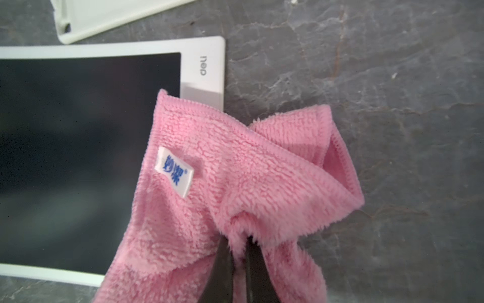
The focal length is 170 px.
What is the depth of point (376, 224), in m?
0.10
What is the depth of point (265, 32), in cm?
10.8
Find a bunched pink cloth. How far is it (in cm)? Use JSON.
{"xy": [236, 171], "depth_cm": 8.8}
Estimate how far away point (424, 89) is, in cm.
9.9
